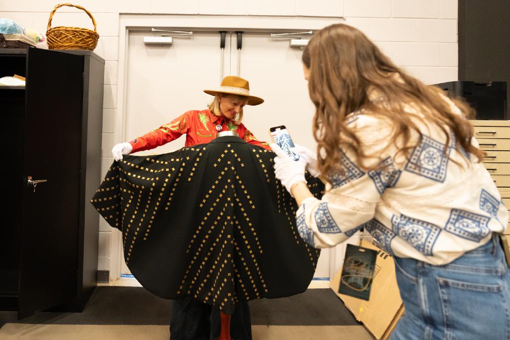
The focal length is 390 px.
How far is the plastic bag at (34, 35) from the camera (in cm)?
247.3
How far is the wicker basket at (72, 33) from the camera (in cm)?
243.9
